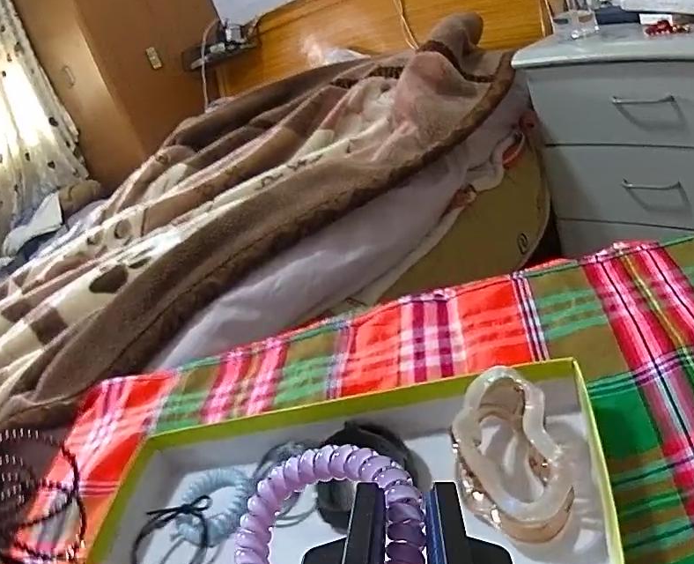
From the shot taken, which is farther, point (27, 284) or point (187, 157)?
point (187, 157)

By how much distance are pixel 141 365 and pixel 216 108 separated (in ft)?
3.404

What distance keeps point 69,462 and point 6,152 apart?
2.388 m

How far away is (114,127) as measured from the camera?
1.998 metres

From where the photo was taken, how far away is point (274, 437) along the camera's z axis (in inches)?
12.41

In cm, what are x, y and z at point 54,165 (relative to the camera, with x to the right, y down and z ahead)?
(-144.3, -61.8, 236.5)

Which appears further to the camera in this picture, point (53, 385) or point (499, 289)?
point (53, 385)

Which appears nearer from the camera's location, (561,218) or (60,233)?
(561,218)

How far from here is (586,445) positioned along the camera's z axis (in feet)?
0.785

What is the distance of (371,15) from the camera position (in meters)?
1.427

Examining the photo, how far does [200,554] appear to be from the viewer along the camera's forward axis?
0.869 ft

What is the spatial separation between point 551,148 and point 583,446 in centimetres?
73.1

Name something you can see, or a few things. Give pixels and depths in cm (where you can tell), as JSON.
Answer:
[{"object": "bead string", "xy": [43, 523]}, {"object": "box", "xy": [316, 413], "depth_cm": 30.4}, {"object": "blue spiral tie", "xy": [219, 492]}, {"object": "purple spiral hair tie", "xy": [307, 478]}]

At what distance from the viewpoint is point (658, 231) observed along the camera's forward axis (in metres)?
0.791

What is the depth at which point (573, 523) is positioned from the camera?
0.679ft

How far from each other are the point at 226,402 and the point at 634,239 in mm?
740

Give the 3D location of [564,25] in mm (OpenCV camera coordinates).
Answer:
(339, -435, 771)

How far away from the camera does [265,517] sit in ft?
0.441
